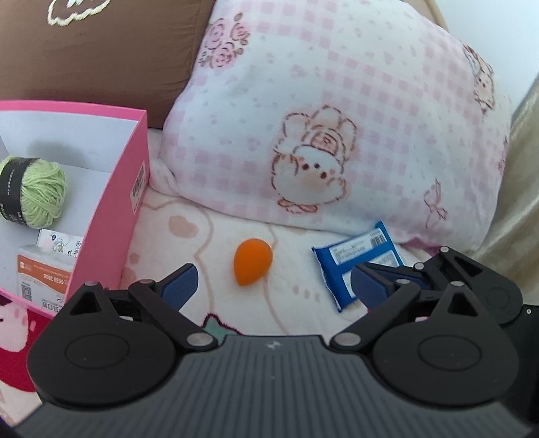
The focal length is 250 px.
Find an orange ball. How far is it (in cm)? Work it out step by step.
Location: (253, 257)
Endpoints: (252, 238), (252, 282)
Size in the image = 282 − 238 = 44 px
Physical size ≈ 4.6 cm
Depth = focal length × physical size ÷ size in the image = 250 × 4.6 ÷ 44 = 26.1 cm
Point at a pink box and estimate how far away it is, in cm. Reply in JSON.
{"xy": [98, 143], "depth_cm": 24.0}
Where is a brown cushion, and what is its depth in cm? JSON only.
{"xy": [111, 52], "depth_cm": 23.2}
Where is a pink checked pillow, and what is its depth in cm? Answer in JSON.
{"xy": [341, 116], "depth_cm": 28.3}
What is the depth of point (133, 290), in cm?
8.3
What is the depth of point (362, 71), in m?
0.27
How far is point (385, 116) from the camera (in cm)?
29.1
